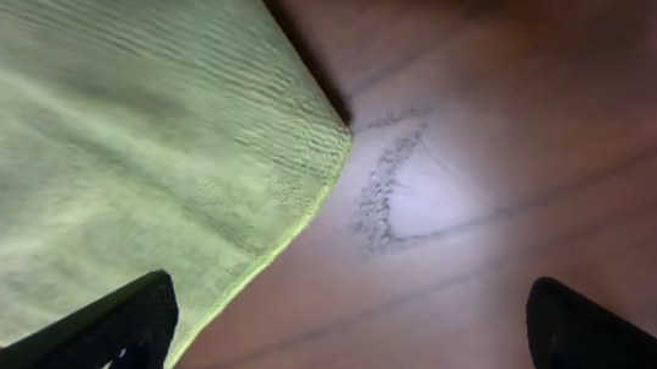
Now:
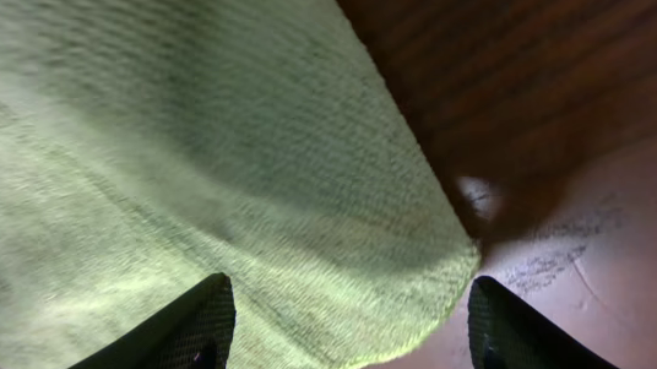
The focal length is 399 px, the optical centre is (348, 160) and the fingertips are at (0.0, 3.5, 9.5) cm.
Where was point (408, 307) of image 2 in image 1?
[303, 173]
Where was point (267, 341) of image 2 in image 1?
[203, 247]
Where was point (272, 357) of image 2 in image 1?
[210, 262]
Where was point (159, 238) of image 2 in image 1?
[97, 164]
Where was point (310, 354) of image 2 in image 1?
[239, 248]
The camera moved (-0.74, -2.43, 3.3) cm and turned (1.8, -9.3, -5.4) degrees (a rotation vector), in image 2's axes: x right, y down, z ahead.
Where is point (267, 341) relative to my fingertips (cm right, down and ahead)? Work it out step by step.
Same point in image 1: (203, 247)
Lens distortion: small
Corrected for the turn = (203, 247) rotated by (-1.8, 9.3, 5.4) degrees = (264, 245)
Shift in y = 245 − 341 = -96 px
Pixels from centre = 245 − 160 = 85 px
Depth = (focal length × move down − pixels from centre × move ahead) / shift = (399 × (-2.43) − 85 × 3.3) / (-96) = (-969.57 − 280.5) / (-96) = -1250.07 / (-96) = 13.0 cm
Right of the camera = (x − centre x) × depth / focal length = (267 − 348) × 13.0 / 399 = -2.6 cm
Down from the camera = (y − centre y) × depth / focal length = (341 − 160) × 13.0 / 399 = 5.9 cm
Offset = (right, down, depth) − fingertips = (-2.6, 5.9, 13.0) − (0.0, 3.5, 9.5) = (-2.6, 2.4, 3.5) cm
Between the fingers? no
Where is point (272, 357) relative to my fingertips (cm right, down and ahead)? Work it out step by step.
Same point in image 1: (210, 262)
Lens distortion: small
Corrected for the turn = (210, 262) rotated by (-1.8, 9.3, 5.4) degrees = (269, 261)
Shift in y = 261 − 357 = -96 px
Pixels from centre = 261 − 160 = 101 px
Depth = (focal length × move down − pixels from centre × move ahead) / shift = (399 × (-2.43) − 101 × 3.3) / (-96) = (-969.57 − 333.3) / (-96) = -1302.87 / (-96) = 13.6 cm
Right of the camera = (x − centre x) × depth / focal length = (272 − 348) × 13.6 / 399 = -2.6 cm
Down from the camera = (y − centre y) × depth / focal length = (357 − 160) × 13.6 / 399 = 6.7 cm
Offset = (right, down, depth) − fingertips = (-2.6, 6.7, 13.6) − (0.0, 3.5, 9.5) = (-2.6, 3.2, 4.1) cm
Between the fingers? no
